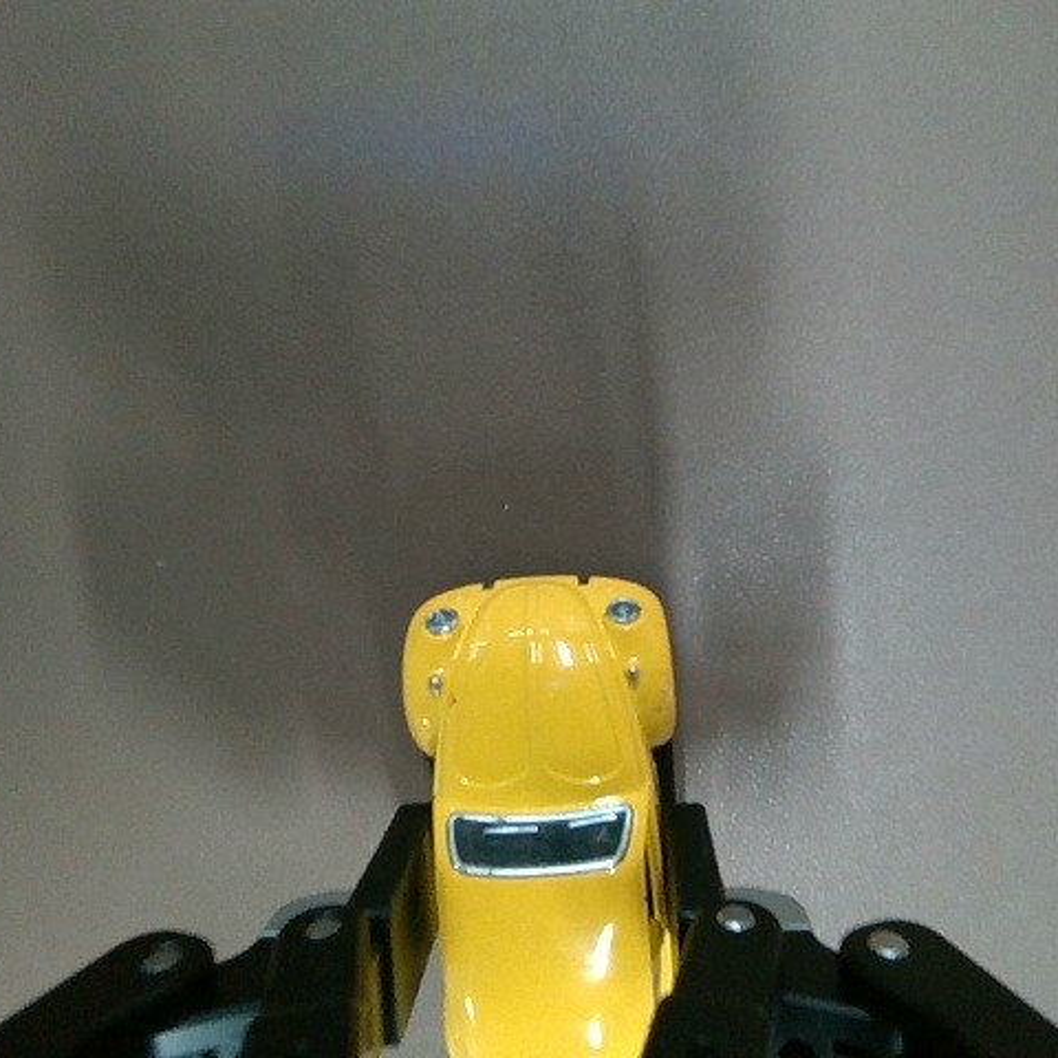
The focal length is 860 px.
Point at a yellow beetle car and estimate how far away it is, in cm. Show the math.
Position in the image: (538, 677)
Edges: (435, 816), (657, 816)
Apparent size = 657 - 435 = 222 px
Real size: about 3.4 cm
Distance from the camera = focal length * real size / apparent size = 860 * 3.4 / 222 = 13.2 cm
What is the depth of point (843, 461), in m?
0.159
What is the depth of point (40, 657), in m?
0.165
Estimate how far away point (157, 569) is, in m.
0.162
